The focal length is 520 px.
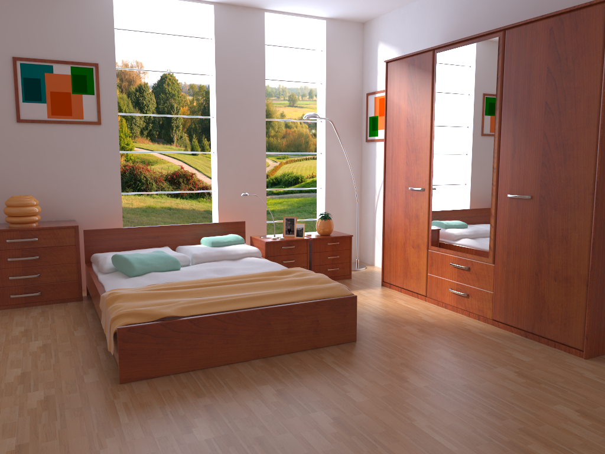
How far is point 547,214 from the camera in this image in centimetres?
318

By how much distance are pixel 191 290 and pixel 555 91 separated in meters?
2.48

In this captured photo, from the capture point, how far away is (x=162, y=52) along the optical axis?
672 centimetres

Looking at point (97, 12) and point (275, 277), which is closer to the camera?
point (275, 277)

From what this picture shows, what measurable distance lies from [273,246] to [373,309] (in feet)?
3.67

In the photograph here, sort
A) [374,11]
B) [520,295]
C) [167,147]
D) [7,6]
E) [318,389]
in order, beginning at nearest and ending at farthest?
[318,389]
[520,295]
[7,6]
[374,11]
[167,147]

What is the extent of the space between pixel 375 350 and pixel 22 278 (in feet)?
9.10

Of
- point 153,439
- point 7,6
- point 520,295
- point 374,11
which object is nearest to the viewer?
point 153,439

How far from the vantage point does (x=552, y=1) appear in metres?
3.58

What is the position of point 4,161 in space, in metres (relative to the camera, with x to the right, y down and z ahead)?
(-2.42, -0.53, 4.25)

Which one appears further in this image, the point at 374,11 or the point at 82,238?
the point at 374,11

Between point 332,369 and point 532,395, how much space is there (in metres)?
1.00

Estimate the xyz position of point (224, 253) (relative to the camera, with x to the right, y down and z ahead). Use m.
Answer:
(-0.64, 0.22, 4.34)

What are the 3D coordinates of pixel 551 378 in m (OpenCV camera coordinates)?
(1.30, 0.79, 2.74)

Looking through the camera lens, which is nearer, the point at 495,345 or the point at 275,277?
the point at 495,345

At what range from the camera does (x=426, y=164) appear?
4142 millimetres

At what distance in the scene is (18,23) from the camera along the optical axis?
4191mm

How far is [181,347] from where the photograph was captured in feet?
9.17

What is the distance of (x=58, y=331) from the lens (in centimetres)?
350

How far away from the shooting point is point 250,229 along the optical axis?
5286 mm

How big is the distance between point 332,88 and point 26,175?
120 inches

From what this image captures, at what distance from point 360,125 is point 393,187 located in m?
1.42

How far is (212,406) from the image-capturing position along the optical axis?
2432 mm
